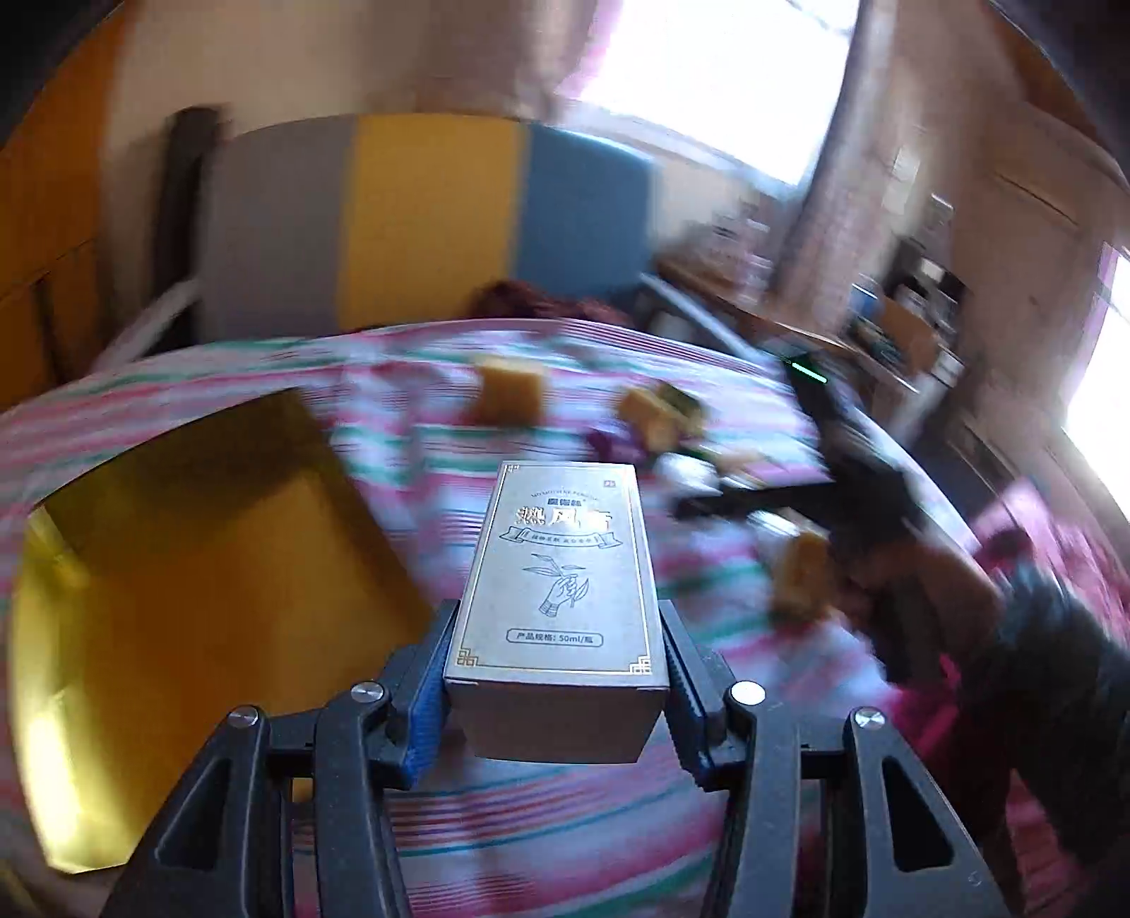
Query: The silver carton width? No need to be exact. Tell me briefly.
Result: About 5 centimeters, judging by the image.
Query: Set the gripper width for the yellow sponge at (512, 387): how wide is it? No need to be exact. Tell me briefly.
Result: Looks like 6 centimeters.
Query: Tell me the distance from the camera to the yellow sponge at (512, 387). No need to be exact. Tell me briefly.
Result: 36 centimeters or so.
